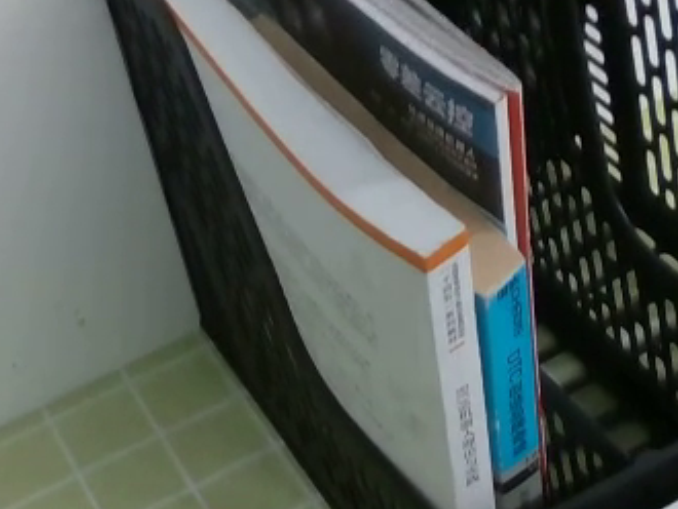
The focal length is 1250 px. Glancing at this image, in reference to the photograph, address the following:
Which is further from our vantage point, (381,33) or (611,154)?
(611,154)

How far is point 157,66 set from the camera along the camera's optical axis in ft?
1.67

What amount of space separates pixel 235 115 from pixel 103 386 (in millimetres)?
306

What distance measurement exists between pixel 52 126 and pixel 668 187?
30.9 cm

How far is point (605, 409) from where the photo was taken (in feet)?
2.14

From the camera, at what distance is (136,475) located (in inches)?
25.74

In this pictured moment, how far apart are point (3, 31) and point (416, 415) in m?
0.24

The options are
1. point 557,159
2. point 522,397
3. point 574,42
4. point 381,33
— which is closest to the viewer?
point 381,33

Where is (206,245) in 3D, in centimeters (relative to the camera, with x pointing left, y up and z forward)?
(6.4, 0.5, 60.4)

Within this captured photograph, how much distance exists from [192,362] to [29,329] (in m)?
0.10

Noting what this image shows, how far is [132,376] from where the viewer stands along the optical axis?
0.70 m

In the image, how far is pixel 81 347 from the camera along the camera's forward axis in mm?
678

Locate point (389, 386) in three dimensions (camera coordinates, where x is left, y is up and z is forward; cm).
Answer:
(-1.8, -4.9, 45.8)

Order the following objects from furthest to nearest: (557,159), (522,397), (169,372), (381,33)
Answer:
1. (169,372)
2. (557,159)
3. (522,397)
4. (381,33)

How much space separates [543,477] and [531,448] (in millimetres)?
28

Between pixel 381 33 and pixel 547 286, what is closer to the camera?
pixel 381 33

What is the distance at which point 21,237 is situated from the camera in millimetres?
605

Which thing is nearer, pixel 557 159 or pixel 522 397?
pixel 522 397

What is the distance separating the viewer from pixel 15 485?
2.149 ft

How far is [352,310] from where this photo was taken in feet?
1.46

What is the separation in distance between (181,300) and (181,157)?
150 mm

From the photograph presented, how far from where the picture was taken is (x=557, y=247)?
25.58 inches

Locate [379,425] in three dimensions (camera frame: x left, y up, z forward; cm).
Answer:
(-1.6, -6.9, 50.2)
